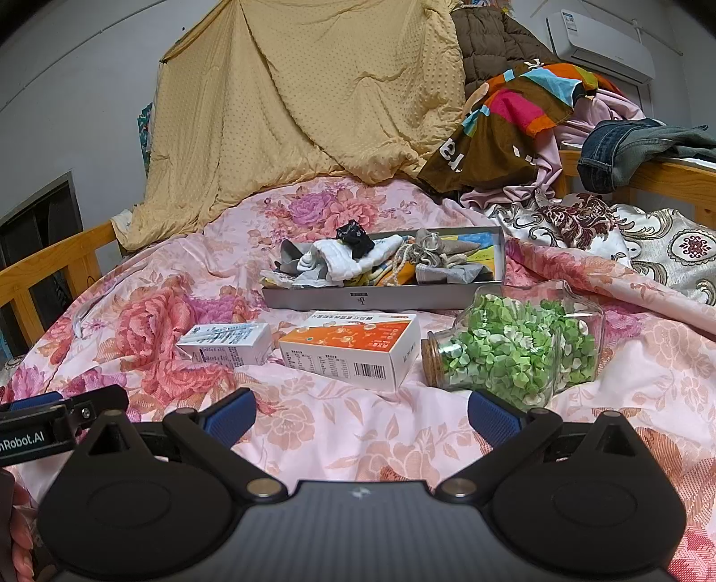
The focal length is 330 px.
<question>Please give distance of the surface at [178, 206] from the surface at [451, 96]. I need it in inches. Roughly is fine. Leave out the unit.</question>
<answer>35</answer>
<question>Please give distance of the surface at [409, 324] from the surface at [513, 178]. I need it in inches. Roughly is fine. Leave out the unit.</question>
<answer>19</answer>
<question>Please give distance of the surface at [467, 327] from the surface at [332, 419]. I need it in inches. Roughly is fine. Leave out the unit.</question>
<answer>6</answer>
